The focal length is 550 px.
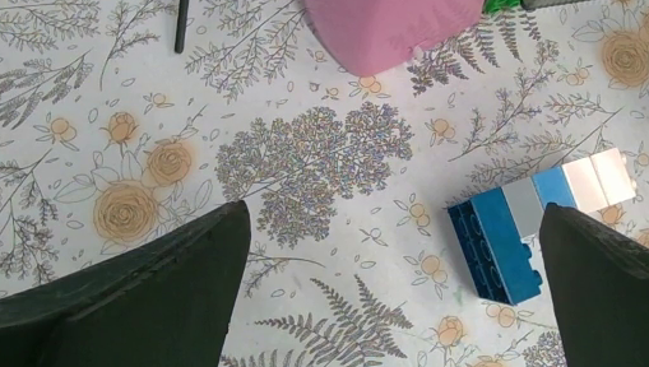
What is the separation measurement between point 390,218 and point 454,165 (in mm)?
57

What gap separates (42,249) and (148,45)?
14.6 cm

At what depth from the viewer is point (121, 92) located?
1.246 ft

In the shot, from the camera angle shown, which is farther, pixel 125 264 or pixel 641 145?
pixel 641 145

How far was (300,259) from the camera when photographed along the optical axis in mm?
362

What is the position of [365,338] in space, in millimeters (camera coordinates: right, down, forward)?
(27, 98, 354)

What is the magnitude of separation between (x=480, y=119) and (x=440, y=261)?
0.103 metres

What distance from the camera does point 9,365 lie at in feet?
0.218

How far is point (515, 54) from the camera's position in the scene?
37.9 cm

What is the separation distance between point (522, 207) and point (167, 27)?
26.3 centimetres

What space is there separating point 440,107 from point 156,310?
0.304 m

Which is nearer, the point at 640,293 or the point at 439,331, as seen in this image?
the point at 640,293

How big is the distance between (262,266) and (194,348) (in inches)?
9.62

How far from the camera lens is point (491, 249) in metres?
0.298

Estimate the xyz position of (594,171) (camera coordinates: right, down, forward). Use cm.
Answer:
(15.8, -0.7, 30.2)

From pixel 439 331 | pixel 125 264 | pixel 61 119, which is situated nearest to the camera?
pixel 125 264

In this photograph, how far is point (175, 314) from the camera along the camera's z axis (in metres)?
0.110

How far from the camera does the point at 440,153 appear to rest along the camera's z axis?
370mm

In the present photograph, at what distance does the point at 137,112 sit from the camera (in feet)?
1.240

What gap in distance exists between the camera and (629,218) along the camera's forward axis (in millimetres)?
361

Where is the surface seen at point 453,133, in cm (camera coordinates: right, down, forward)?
(9.0, -3.5, 37.2)

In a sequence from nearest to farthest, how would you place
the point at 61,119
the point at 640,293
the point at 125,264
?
the point at 640,293 < the point at 125,264 < the point at 61,119
